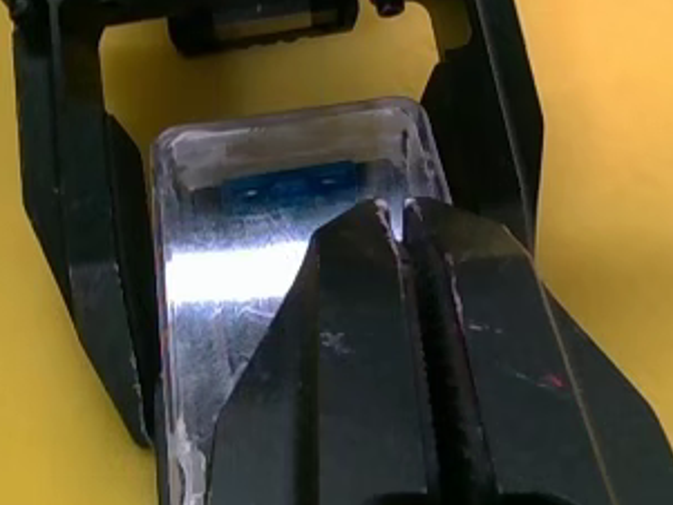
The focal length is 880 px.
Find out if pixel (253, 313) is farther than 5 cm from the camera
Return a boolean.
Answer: True
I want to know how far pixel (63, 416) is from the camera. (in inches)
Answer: 5.5
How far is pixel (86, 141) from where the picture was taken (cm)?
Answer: 13.3
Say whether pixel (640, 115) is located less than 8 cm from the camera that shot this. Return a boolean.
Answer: False
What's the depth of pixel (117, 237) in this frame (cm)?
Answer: 12.9
